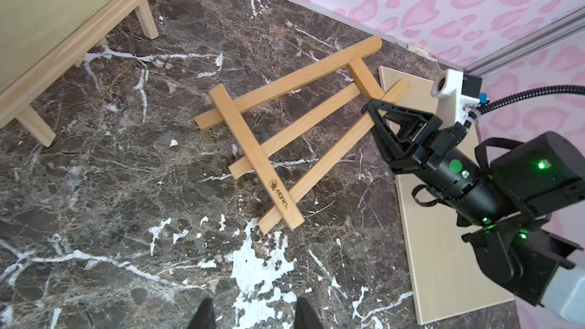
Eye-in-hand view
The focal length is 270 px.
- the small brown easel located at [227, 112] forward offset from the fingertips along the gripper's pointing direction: 9.8 inches
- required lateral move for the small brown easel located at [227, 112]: left
